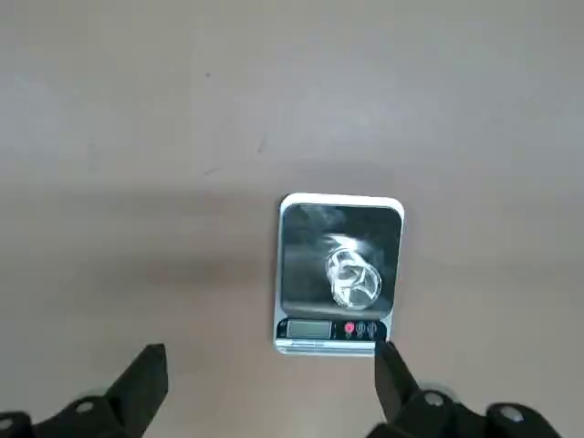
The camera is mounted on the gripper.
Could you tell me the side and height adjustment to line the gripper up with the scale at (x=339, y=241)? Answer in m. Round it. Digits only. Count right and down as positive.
(+0.06, +0.00)

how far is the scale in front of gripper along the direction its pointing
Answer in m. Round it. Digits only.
0.25

